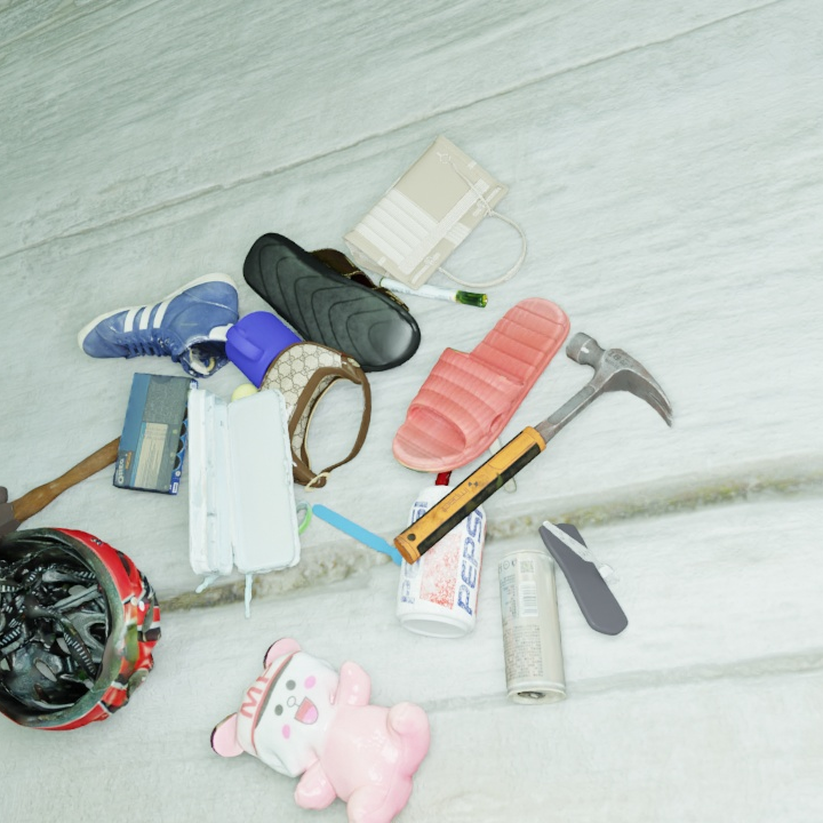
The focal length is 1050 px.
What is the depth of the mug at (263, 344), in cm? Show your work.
Opposite edges: (281, 320), (236, 367)
Physical span parallel to the image plane ≈ 7.9 cm
Span in the image = √((281 - 236)² + (367 - 320)²) = 65 px
Distance from the camera = focal length · physical span / span in the image = 1050 · 7.9 / 65 = 127.6 cm
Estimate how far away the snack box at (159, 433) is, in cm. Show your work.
Opposite edges: (163, 375), (145, 491)
Physical span parallel to the image plane ≈ 14.8 cm
Span in the image = √((163 - 145)² + (491 - 375)²) = 117 px
Distance from the camera = focal length · physical span / span in the image = 1050 · 14.8 / 117 = 132.8 cm
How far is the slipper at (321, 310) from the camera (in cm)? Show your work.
Opposite edges: (254, 242), (404, 363)
Physical span parallel to the image plane ≈ 23.4 cm
Span in the image = √((404 - 254)² + (363 - 242)²) = 193 px
Distance from the camera = focal length · physical span / span in the image = 1050 · 23.4 / 193 = 127.3 cm
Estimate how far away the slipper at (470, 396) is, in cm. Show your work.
Opposite edges: (539, 298), (418, 471)
Physical span parallel to the image plane ≈ 22.5 cm
Span in the image = √((539 - 418)² + (471 - 298)²) = 211 px
Distance from the camera = focal length · physical span / span in the image = 1050 · 22.5 / 211 = 112.0 cm
